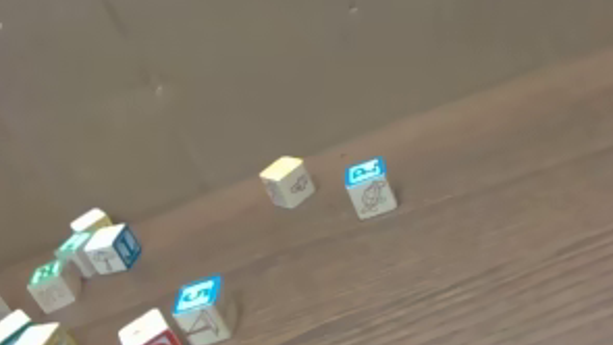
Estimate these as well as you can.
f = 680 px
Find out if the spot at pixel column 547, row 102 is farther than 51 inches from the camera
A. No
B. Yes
A.

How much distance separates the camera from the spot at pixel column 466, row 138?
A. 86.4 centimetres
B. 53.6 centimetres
B.

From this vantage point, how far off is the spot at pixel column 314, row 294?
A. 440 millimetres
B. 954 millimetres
A.

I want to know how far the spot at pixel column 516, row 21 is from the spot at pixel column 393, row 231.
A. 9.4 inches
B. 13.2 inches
A.

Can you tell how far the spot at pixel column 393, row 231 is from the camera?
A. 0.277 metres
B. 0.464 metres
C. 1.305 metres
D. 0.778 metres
B.

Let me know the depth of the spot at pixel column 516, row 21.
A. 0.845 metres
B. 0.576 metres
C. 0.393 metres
B.

